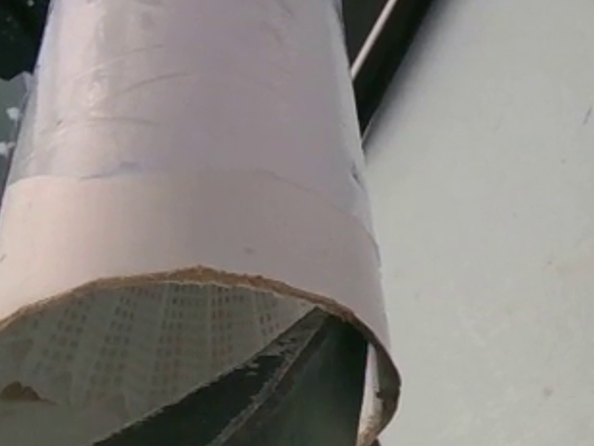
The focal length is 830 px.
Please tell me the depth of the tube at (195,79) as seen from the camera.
The depth is 14.5cm.
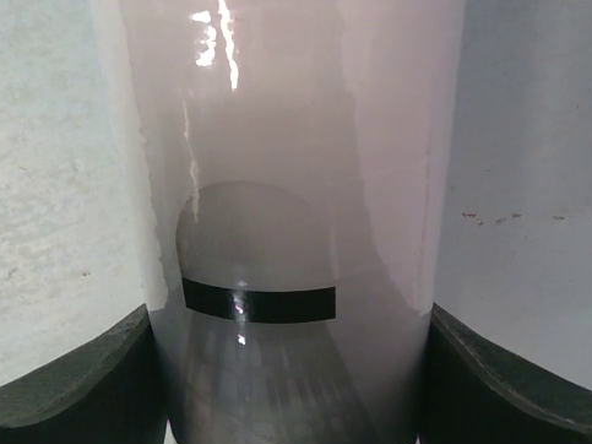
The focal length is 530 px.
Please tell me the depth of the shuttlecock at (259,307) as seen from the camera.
The depth is 8.6cm.
